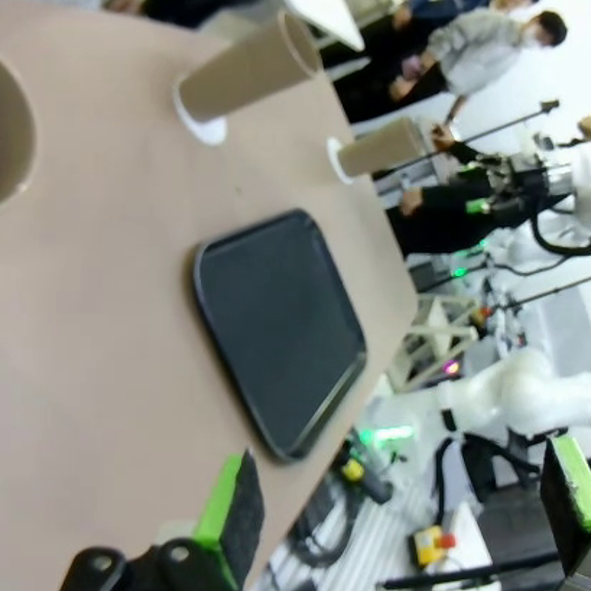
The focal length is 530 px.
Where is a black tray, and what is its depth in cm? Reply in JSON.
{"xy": [275, 304], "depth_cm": 64.6}
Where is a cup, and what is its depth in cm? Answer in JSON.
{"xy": [278, 57], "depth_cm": 53.3}
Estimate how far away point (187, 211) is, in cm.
54.3
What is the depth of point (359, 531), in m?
0.923
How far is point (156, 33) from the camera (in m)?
0.581
